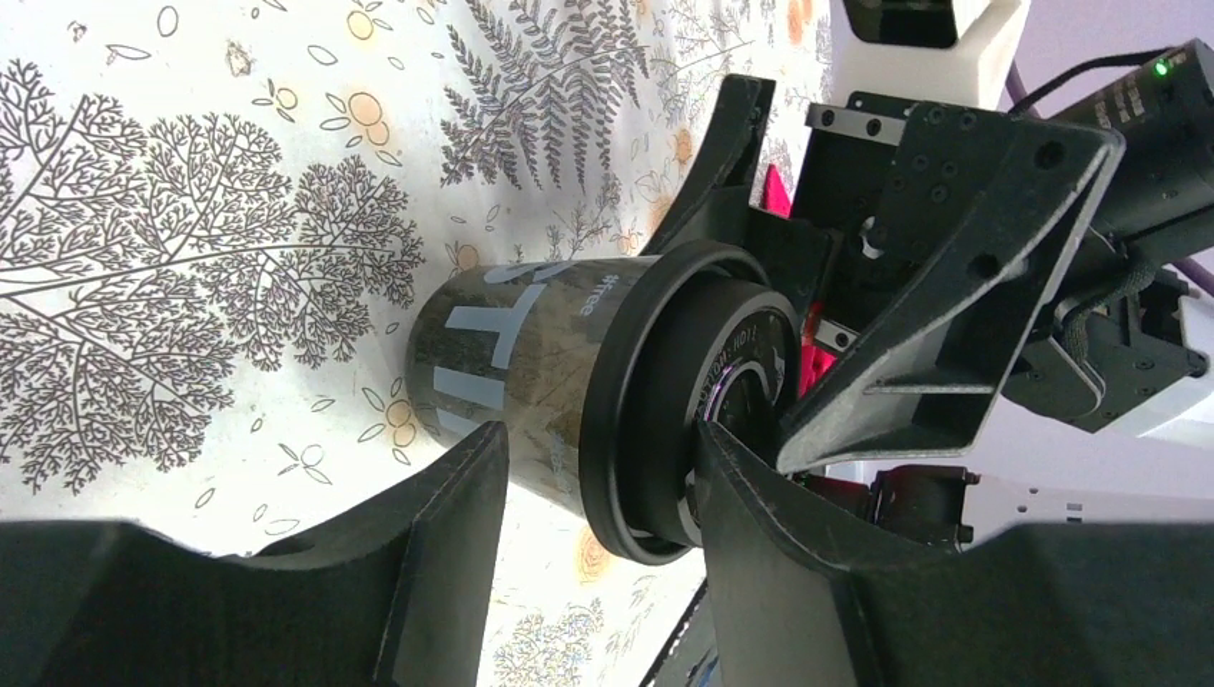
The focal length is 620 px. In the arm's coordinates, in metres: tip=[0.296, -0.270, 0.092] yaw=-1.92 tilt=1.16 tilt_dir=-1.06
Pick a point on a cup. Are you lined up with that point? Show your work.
Cup: pixel (530, 359)
Going straight down, the gripper lands at: (600, 427)
Offset right in the picture ≈ 0.003 m
Offset up in the picture ≈ 0.015 m
Picture right, in the arm's axes = (cos(yaw), sin(yaw)) = (cos(-1.92), sin(-1.92)) = (-0.342, -0.940)
Picture up, in the arm's axes = (-sin(yaw), cos(yaw)) = (0.940, -0.342)
Move = offset right × picture right + offset up × picture up = 0.003 × (-0.342, -0.940) + 0.015 × (0.940, -0.342) = (0.013, -0.008) m
New position = tip + move = (0.296, -0.270) + (0.013, -0.008) = (0.309, -0.278) m
Distance to move = √(0.013² + (-0.008)²) = 0.015 m
Lined up (within 0.02 m)? 0.015 < 0.02, so yes
